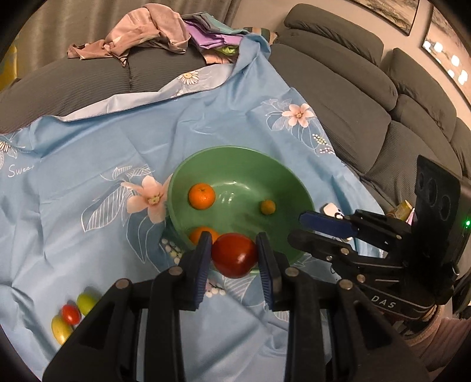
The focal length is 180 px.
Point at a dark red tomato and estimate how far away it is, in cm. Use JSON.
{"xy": [234, 255], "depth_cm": 10.6}
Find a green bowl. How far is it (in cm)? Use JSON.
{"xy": [244, 177], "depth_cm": 32.8}
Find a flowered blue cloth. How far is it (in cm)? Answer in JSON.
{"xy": [84, 179], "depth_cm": 24.6}
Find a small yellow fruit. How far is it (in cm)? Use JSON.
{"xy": [267, 206], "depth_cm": 30.7}
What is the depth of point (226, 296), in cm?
18.4
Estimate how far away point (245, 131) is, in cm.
50.3
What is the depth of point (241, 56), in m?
0.470
